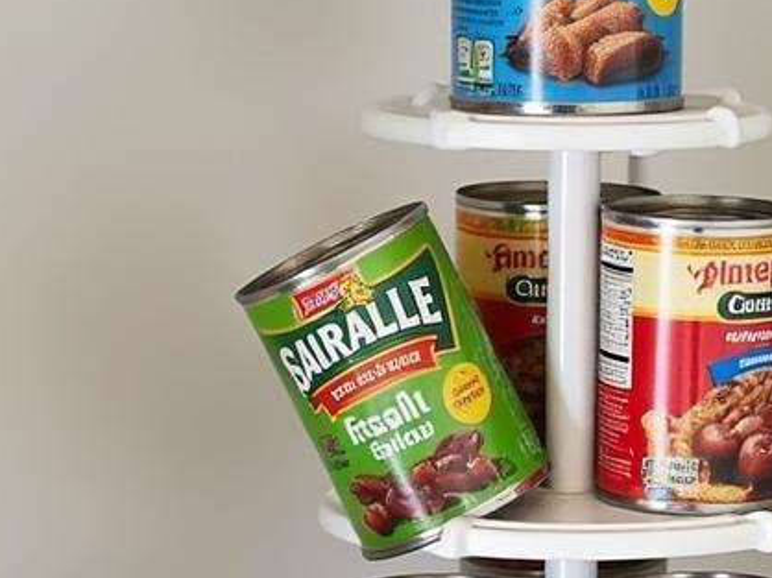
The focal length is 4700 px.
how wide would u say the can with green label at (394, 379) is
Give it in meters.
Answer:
About 0.068 meters across.
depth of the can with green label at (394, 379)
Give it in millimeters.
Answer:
About 1603 millimeters.
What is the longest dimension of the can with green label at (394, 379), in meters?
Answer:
Around 0.105 meters long.
